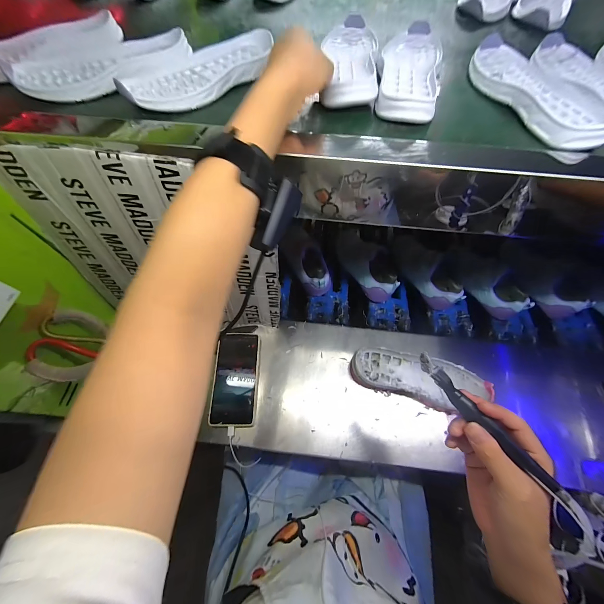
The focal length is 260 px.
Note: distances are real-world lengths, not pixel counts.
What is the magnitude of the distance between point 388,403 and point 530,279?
474 mm

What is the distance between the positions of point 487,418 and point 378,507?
0.366 meters

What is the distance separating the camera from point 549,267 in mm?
587

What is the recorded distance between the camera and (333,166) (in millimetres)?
696

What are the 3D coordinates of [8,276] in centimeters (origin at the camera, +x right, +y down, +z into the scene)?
(-40.6, -3.6, 36.3)

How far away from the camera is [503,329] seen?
59.7 centimetres

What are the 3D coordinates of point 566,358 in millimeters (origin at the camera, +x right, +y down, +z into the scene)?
(577, 122, 572)

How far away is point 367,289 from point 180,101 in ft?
1.536

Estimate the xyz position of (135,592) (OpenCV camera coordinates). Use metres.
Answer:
(-0.067, 0.117, 0.106)

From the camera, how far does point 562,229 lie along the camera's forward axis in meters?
0.757

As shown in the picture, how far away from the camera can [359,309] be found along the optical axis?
0.781 metres

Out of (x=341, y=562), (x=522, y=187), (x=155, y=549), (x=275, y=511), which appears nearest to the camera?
(x=155, y=549)

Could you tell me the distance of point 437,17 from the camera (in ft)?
1.532

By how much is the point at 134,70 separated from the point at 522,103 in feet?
1.622

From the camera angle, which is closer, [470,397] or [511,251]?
[470,397]

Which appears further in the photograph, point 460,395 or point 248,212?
point 460,395

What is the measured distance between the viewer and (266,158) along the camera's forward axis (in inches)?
8.38

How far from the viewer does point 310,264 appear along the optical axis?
593 mm

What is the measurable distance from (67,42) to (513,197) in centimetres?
93.6

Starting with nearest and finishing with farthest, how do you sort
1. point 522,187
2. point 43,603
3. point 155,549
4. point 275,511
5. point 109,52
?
point 43,603
point 155,549
point 109,52
point 275,511
point 522,187

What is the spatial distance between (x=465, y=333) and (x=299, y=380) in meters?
0.398

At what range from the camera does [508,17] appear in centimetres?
47.7

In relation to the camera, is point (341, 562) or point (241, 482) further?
point (241, 482)
